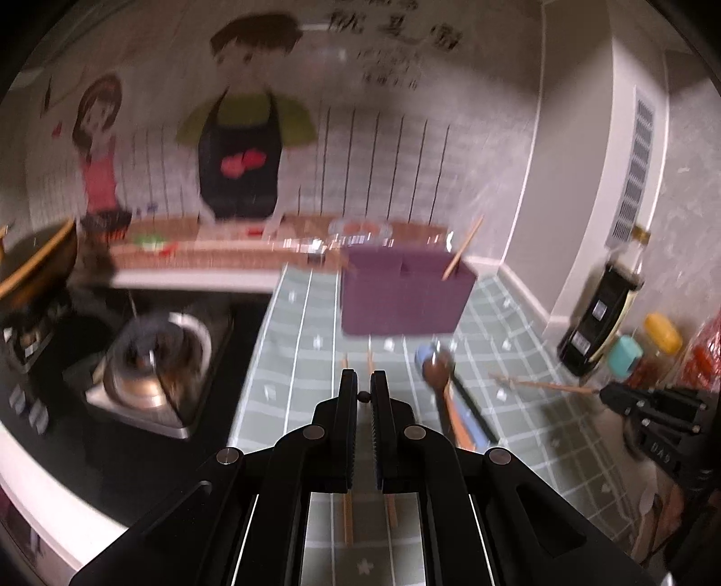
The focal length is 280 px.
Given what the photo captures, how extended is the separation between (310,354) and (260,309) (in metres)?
0.127

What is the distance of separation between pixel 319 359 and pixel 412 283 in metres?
0.157

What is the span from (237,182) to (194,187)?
9.3cm

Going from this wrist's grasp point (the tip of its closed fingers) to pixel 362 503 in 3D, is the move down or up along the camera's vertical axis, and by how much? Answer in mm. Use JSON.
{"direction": "down", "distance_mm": 149}

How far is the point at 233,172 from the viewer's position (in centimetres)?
41.9

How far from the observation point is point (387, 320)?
1.264 feet

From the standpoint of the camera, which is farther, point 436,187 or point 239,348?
point 436,187

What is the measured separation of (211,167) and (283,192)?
15.1 cm

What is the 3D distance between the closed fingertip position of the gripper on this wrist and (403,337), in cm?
28.1

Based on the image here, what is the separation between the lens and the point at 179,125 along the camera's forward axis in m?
0.346

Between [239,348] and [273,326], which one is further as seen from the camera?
[273,326]

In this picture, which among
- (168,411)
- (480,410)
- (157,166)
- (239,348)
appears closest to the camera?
(168,411)

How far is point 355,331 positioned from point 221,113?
0.439m

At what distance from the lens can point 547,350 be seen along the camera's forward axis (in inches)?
14.83

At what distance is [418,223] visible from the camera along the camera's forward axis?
0.501 m

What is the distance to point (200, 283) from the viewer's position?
0.471m

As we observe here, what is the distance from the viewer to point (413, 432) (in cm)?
7.7

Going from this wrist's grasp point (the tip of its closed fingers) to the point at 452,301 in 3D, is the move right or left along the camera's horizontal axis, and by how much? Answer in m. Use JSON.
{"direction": "right", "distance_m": 0.129}

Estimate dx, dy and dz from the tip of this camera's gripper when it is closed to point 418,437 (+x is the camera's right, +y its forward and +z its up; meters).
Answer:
(0.017, -0.056, -0.004)

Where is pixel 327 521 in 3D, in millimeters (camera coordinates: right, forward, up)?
(-30, 190, -193)

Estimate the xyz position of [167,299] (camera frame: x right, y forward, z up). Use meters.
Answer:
(-0.353, 0.415, 0.011)

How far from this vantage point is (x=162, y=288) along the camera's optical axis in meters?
0.443

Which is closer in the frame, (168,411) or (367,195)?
(168,411)

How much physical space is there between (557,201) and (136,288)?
81.4 centimetres

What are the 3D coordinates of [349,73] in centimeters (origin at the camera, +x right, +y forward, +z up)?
(-1.9, 33.3, 37.6)

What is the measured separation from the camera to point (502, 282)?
1.746 ft

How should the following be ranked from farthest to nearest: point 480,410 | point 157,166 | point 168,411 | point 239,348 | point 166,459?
point 157,166 > point 239,348 > point 480,410 > point 168,411 > point 166,459
